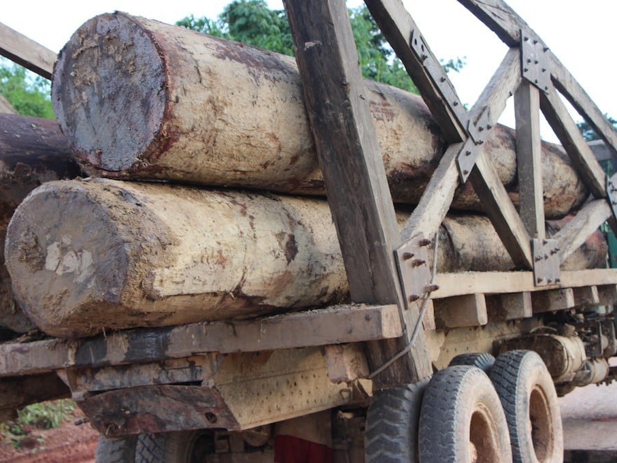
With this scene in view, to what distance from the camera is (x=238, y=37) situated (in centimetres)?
1245

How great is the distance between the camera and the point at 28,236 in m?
3.29

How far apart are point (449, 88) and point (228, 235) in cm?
186

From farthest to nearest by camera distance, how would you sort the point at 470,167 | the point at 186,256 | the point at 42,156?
the point at 470,167
the point at 42,156
the point at 186,256

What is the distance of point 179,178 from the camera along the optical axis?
344cm

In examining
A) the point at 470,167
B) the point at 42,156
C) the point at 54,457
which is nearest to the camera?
the point at 42,156

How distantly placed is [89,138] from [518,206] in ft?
12.2

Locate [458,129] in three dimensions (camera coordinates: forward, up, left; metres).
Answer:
(4.78, 0.56, -0.82)

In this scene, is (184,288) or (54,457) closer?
(184,288)

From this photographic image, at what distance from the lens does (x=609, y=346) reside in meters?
7.67

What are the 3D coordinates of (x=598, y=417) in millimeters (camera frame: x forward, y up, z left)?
(9332, -1965, -3079)

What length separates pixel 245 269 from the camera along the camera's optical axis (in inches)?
137

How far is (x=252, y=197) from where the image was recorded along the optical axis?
3.76 meters

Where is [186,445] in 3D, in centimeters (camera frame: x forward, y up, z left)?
(474, -115, 66)

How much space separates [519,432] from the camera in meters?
4.96

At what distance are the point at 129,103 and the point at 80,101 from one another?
0.91 feet

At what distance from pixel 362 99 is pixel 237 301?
102 cm

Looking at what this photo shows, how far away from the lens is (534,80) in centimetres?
588

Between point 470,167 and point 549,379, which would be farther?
point 549,379

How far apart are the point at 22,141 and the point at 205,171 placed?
864 millimetres

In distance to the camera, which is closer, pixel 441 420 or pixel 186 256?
pixel 186 256

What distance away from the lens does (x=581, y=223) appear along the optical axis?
6264 mm

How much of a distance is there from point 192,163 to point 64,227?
543 mm
